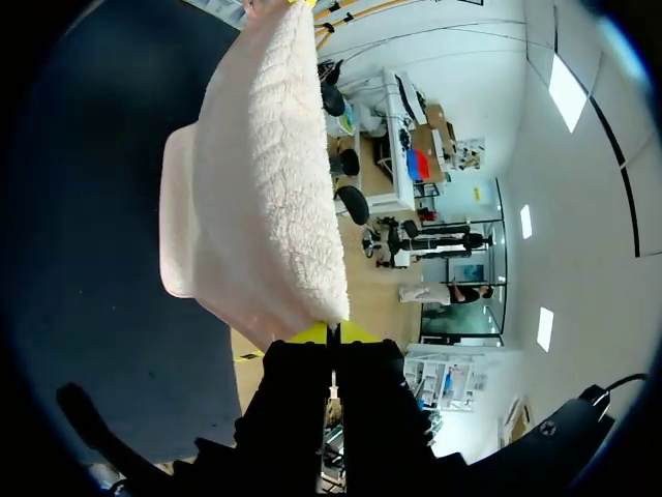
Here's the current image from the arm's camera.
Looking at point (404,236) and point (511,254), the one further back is point (511,254).
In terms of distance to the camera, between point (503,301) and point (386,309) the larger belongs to point (503,301).
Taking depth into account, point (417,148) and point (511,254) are 11.0 feet apart.
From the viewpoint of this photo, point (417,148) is 8.1 feet away.
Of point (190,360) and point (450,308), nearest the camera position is point (190,360).
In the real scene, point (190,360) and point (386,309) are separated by 9.4 feet, point to point.
